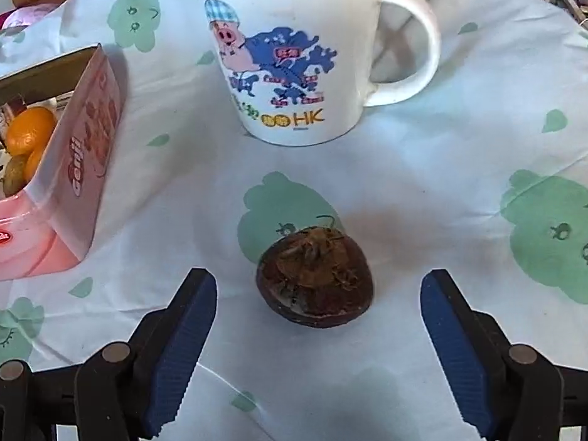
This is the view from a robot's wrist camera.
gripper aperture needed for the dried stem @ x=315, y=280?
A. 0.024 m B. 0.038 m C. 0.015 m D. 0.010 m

B

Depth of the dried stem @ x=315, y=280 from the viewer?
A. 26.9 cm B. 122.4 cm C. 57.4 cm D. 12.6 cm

D

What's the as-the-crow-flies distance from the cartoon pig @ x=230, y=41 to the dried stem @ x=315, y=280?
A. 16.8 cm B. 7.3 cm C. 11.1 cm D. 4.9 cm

C

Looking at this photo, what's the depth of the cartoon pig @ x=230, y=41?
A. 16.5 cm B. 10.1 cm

A

